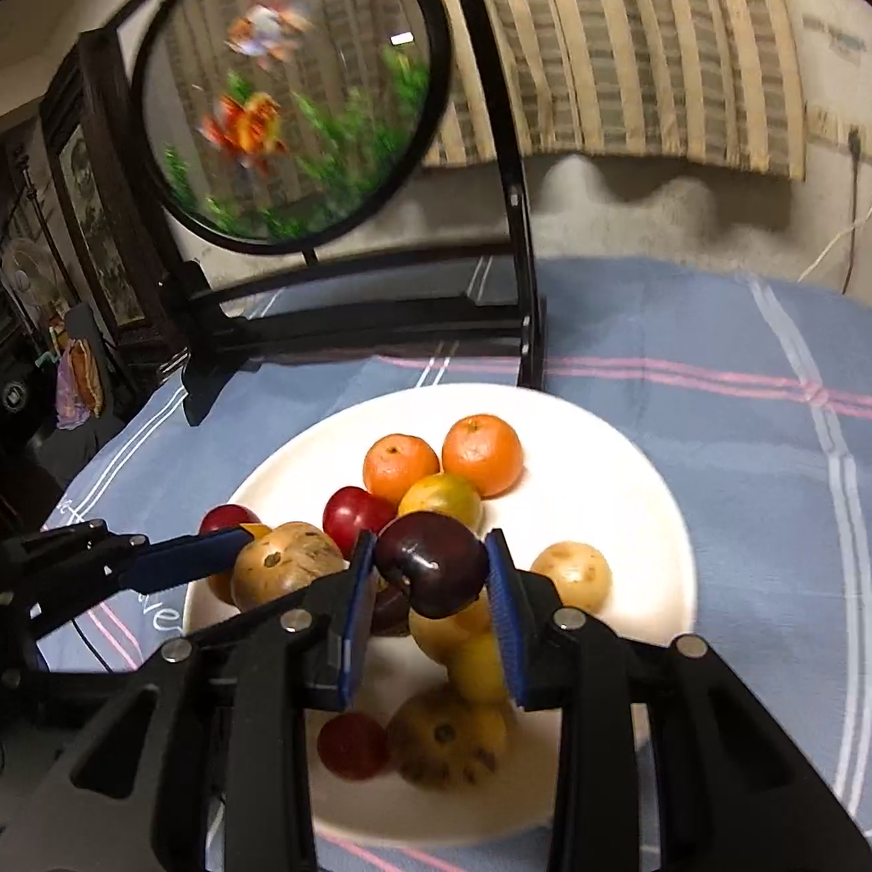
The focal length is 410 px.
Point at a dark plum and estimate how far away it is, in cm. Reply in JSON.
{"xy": [432, 564], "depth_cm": 10.6}
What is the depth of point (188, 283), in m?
0.359
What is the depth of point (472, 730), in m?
0.119
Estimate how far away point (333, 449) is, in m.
0.268
